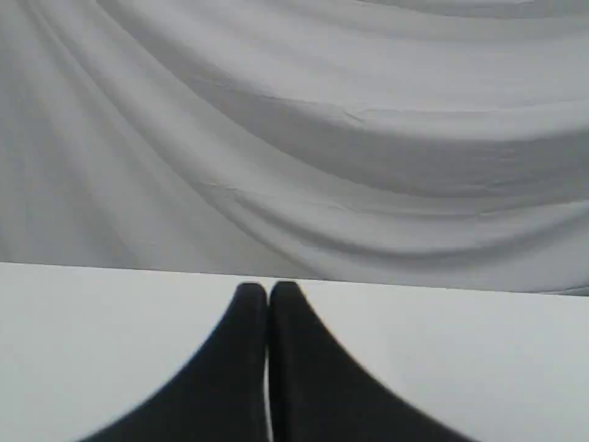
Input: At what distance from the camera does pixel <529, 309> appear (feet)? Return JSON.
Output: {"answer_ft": 2.3}
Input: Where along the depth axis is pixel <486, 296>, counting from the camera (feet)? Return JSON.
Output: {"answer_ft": 2.4}
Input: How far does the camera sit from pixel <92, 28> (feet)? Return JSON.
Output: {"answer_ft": 4.1}
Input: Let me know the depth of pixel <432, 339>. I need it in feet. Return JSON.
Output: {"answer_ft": 2.0}
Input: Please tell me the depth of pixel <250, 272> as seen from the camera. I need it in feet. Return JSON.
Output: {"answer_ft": 4.7}
